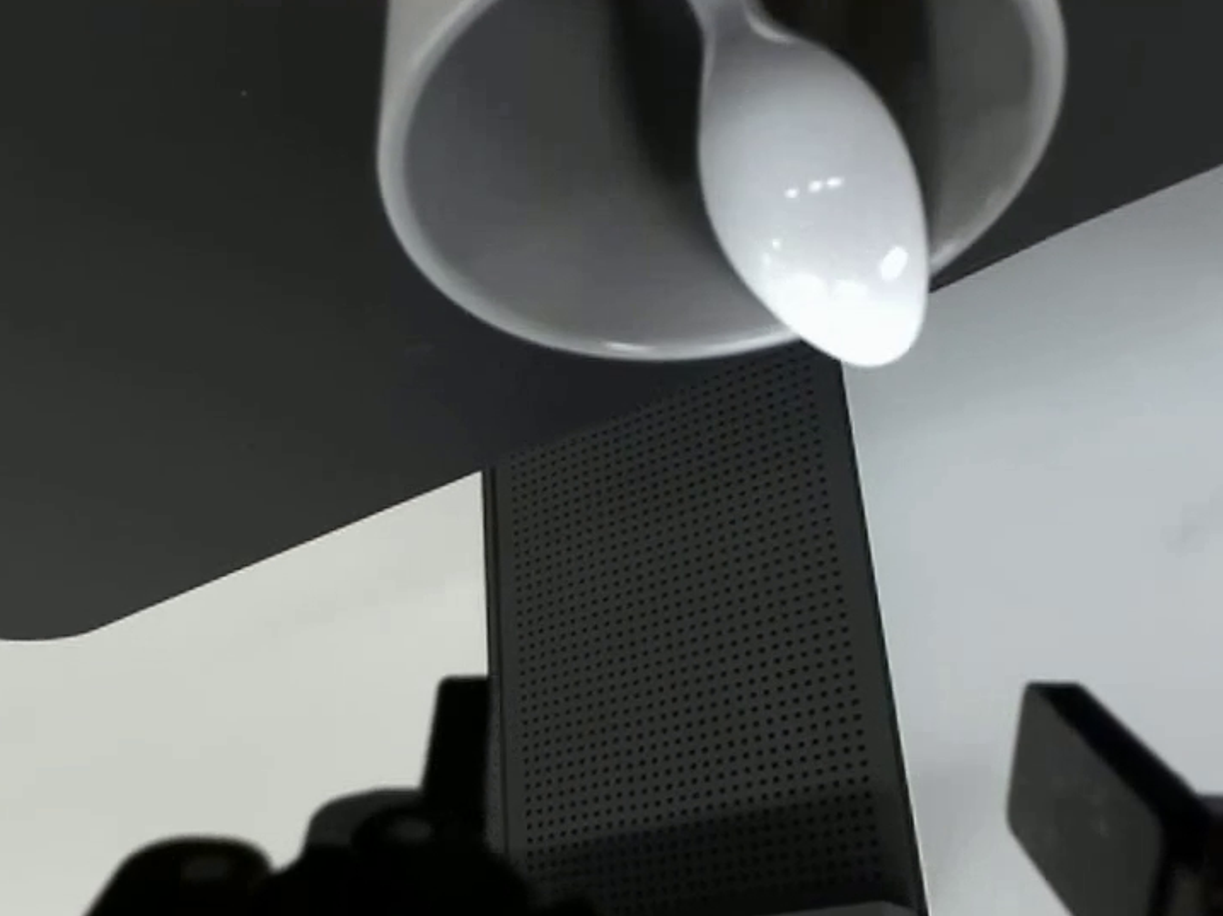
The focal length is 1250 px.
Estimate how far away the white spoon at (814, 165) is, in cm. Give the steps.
Actual size ≈ 2.6 cm
Edges: (702, 188), (906, 147)
Size in pixels = √((906 - 702)² + (188 - 147)²) = 208 px
Depth = focal length · actual size / size in pixels = 1250 · 2.6 / 208 = 15.6 cm
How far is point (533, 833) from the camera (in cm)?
92.7
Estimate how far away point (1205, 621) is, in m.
0.717
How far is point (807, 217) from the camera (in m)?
0.161
